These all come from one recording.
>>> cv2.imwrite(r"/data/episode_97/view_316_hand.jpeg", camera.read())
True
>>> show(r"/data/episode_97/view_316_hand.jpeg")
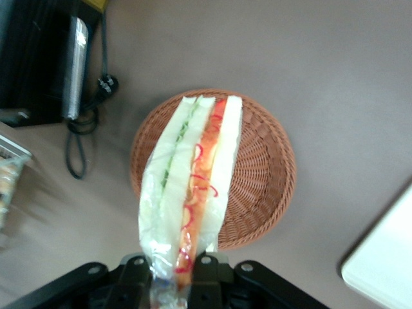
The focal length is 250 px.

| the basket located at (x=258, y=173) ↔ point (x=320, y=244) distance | 0.196 meters |
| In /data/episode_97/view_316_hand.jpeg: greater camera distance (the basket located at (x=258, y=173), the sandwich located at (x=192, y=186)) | the basket |
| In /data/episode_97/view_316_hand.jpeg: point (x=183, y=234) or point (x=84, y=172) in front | point (x=183, y=234) |
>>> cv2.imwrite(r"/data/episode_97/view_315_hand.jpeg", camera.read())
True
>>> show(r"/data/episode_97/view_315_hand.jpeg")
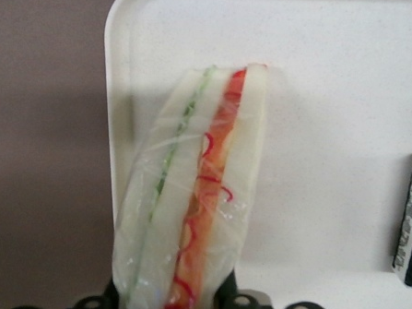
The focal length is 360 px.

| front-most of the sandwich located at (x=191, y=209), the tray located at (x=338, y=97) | the sandwich |
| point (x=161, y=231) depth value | 0.123 meters |
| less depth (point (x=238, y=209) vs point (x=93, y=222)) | point (x=238, y=209) |
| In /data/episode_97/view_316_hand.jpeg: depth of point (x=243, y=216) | 0.482 meters |
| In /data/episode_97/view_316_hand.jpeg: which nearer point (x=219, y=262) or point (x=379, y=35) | point (x=219, y=262) |
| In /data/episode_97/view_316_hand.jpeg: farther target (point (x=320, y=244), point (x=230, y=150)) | point (x=320, y=244) |
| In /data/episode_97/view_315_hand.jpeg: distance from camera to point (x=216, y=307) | 0.122 meters |
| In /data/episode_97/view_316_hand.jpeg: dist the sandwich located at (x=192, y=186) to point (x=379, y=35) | 0.442 meters |
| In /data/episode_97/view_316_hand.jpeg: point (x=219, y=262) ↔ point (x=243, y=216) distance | 0.373 meters |
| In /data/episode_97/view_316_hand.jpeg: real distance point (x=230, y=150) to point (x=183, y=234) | 0.061 meters |
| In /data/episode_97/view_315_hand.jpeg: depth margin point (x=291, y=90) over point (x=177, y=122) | 0.051 meters |
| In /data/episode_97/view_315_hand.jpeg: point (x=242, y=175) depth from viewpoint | 0.137 meters |
